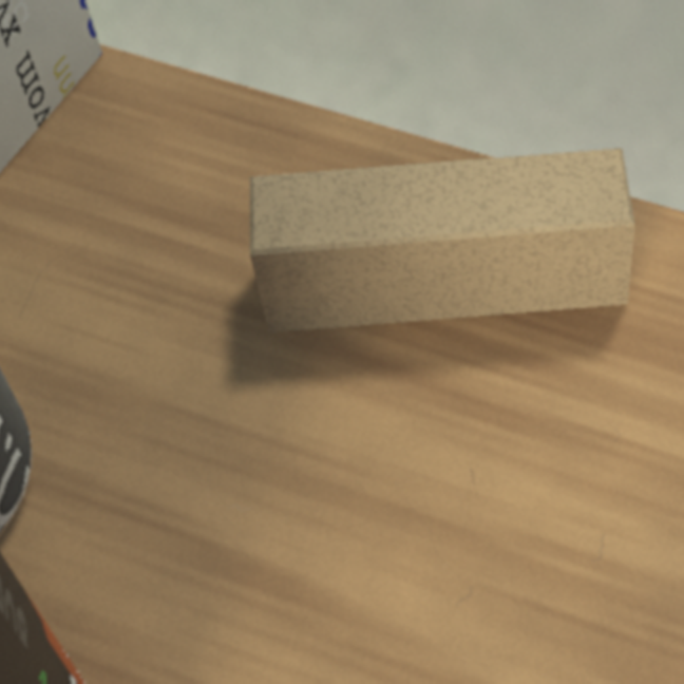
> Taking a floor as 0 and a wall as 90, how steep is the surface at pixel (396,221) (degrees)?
0°.
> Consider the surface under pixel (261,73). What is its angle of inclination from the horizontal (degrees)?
90°.
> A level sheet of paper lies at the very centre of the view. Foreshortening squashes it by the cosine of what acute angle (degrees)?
33°.
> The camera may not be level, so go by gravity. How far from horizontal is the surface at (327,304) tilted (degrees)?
90°.
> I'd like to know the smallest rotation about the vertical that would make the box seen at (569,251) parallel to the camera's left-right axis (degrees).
2°.
